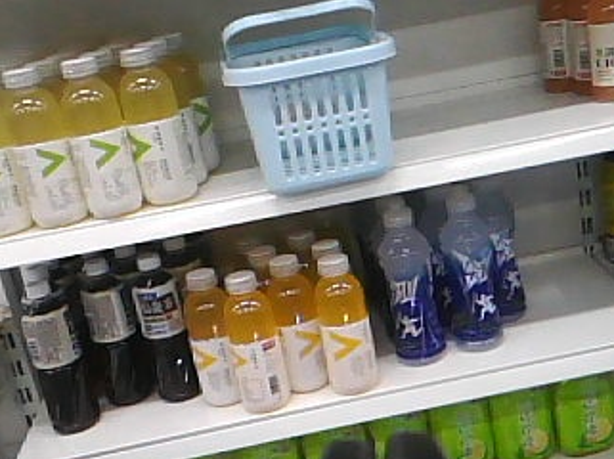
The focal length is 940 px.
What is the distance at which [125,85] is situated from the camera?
112.5 cm

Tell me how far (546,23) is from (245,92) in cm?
52.6

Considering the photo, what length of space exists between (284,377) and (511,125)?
1.477 feet

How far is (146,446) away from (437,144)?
1.711 ft

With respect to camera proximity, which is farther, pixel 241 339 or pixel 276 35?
pixel 276 35

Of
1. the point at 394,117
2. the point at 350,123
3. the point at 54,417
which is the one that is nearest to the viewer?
the point at 350,123

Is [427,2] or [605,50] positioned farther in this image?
[427,2]

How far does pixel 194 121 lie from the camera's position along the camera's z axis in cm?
121.5

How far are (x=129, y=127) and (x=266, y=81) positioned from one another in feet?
0.626

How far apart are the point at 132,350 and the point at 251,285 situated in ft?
0.674

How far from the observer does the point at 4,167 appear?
113.2cm

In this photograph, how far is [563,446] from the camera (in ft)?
4.438

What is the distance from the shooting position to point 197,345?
1.164 metres

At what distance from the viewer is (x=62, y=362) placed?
1.186 meters

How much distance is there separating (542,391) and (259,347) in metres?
0.439

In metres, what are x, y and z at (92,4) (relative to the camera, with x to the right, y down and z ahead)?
(-0.307, -0.324, 1.411)

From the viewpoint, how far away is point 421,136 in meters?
1.279

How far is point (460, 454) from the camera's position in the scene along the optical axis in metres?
1.320

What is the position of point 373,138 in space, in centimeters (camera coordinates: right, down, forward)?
(7.7, -10.5, 109.4)

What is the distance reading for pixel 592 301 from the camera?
129.6cm

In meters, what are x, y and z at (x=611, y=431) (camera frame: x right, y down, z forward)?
(0.444, 0.295, 1.348)

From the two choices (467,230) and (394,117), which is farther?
(394,117)

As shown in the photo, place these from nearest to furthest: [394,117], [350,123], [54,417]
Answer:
1. [350,123]
2. [54,417]
3. [394,117]
